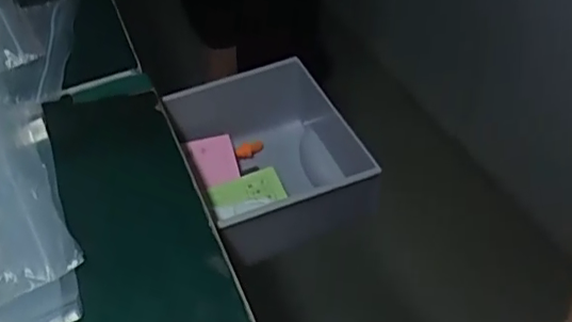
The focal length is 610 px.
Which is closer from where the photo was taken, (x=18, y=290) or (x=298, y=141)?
(x=18, y=290)

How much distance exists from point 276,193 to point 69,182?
0.16 metres

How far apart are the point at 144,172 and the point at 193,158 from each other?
0.13 metres

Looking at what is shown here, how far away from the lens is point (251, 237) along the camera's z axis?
40.4 cm

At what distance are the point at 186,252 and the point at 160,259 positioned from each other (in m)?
0.02

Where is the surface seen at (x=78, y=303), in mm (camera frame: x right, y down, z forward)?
(-108, 74, 314)

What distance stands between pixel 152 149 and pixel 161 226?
7.3 cm

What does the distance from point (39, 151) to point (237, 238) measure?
0.15 meters

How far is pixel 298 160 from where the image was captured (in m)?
0.54

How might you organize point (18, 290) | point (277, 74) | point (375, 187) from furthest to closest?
point (277, 74), point (375, 187), point (18, 290)

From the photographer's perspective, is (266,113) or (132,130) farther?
(266,113)

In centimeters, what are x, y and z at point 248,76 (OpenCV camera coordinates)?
(-3.1, -6.9, 49.4)

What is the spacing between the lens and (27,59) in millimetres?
451

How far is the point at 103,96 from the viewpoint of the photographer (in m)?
0.45

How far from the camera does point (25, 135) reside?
1.357 ft

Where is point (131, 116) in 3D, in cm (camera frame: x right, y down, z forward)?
(-11.0, -3.2, 42.9)

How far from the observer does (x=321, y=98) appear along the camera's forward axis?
0.52m

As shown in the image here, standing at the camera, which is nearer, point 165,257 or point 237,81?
point 165,257

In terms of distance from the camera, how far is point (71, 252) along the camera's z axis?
32.4 centimetres

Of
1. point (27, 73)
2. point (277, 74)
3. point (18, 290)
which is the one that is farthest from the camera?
point (277, 74)

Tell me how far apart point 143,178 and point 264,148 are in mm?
169

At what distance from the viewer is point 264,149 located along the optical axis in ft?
1.74

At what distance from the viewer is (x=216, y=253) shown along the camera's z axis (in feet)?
1.12
